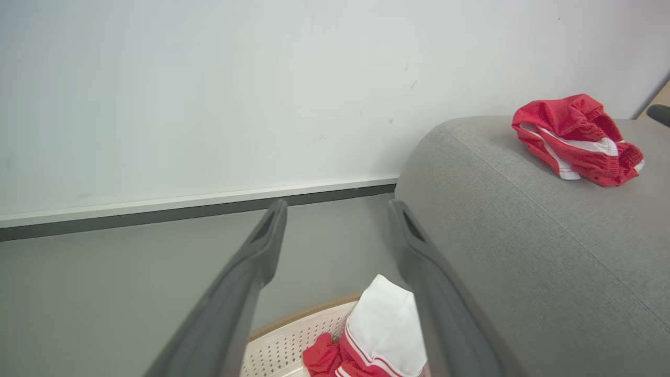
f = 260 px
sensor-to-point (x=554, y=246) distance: 33.8cm.
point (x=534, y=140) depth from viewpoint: 40.4cm.
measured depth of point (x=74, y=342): 39.3cm.
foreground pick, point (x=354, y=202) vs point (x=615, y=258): Point (x=615, y=258).
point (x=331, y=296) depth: 54.3cm.
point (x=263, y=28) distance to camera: 41.7cm.
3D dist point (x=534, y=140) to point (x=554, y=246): 17.6cm.
